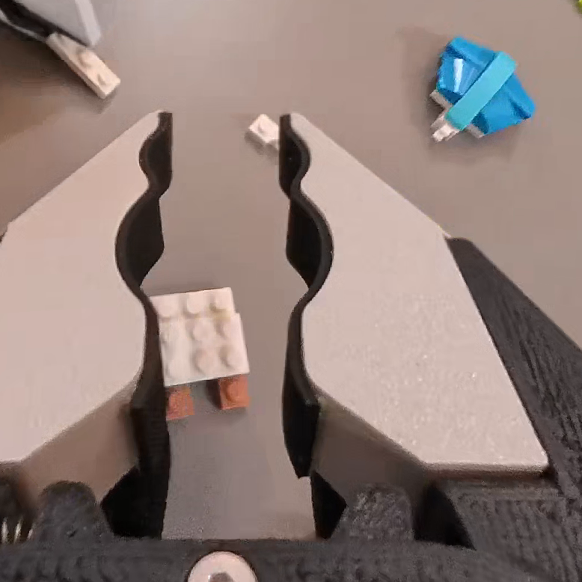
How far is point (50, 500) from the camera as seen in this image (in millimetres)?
63

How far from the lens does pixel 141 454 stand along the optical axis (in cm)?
8.1

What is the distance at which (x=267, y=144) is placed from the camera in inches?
7.58

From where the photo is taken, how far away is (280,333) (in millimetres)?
183
